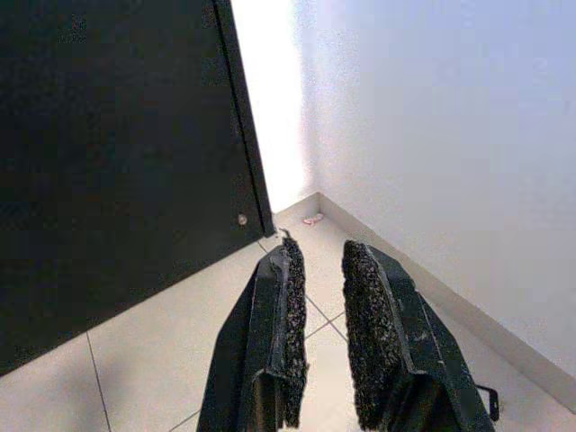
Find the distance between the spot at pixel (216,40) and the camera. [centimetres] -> About 86.0 centimetres.
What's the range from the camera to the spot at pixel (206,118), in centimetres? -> About 94.3 centimetres.
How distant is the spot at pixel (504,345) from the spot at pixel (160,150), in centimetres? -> About 97.9 centimetres.
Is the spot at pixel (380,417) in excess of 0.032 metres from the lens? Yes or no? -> Yes.
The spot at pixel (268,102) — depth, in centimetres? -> About 102.6 centimetres.
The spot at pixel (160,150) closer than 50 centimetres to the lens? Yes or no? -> No.
